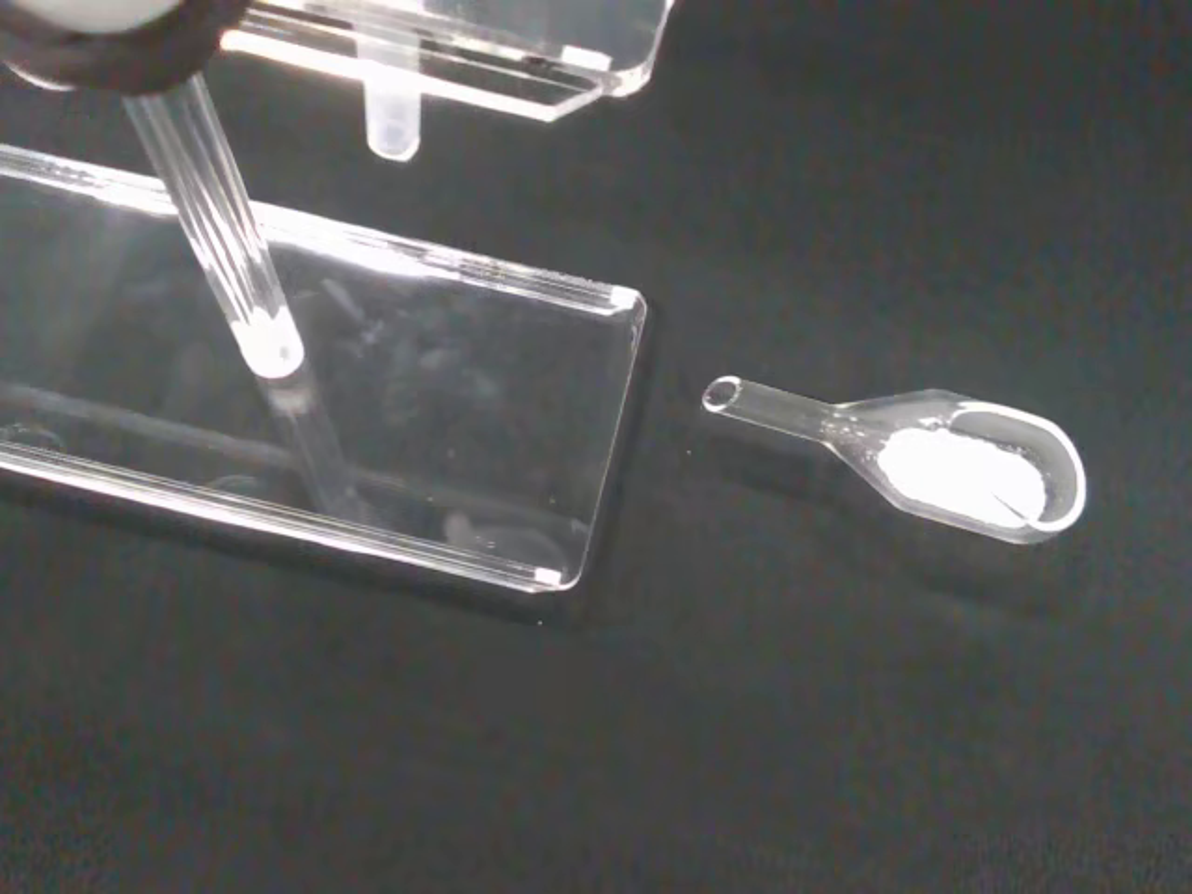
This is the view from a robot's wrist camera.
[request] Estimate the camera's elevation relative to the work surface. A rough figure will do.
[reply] about 29 centimeters
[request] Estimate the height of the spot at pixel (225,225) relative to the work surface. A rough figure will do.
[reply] about 7 centimeters
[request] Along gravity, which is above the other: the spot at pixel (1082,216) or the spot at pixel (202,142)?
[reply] the spot at pixel (202,142)
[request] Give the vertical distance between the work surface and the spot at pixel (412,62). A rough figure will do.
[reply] about 18 centimeters
